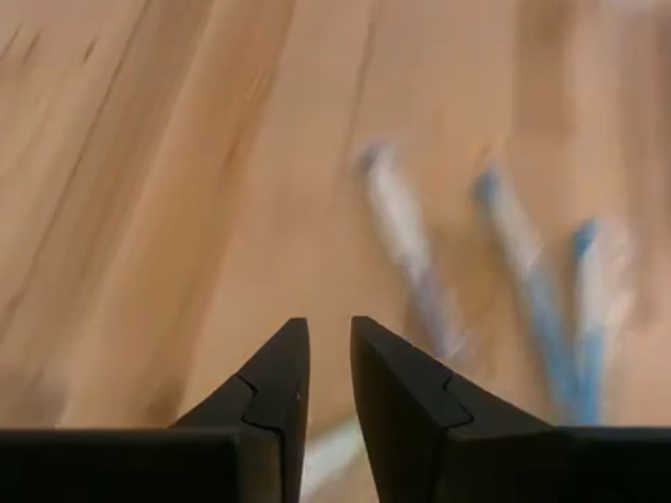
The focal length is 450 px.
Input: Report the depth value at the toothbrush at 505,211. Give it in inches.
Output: Roughly 9.0 inches.
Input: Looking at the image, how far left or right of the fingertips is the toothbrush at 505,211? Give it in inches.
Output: Right 3.9 inches.
